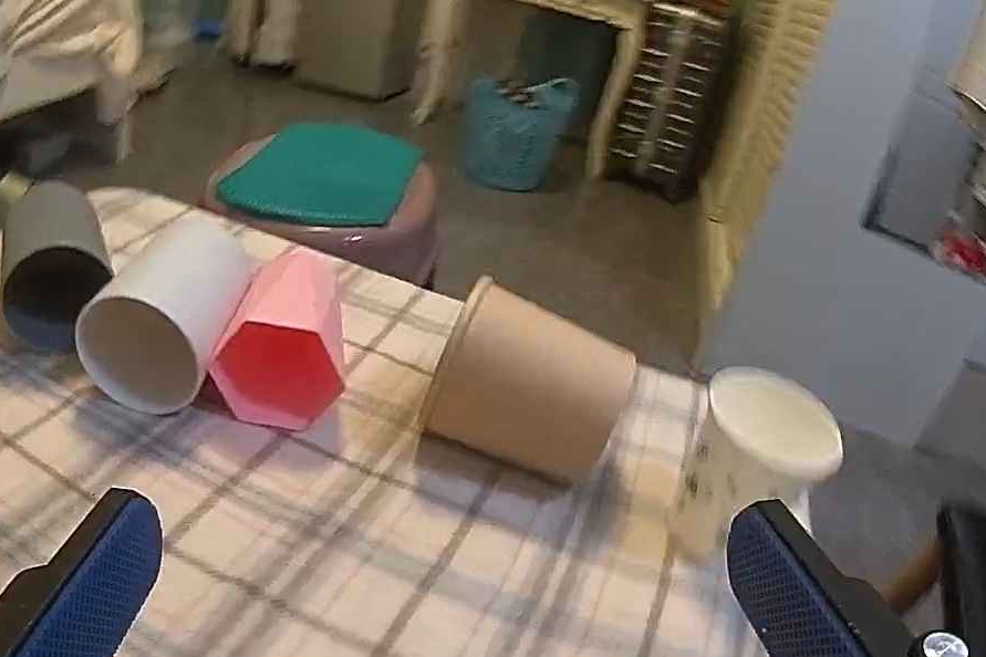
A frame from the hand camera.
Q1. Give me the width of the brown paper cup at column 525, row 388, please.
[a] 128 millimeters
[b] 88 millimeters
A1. b

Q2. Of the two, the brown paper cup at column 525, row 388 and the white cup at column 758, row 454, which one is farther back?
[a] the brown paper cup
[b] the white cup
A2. a

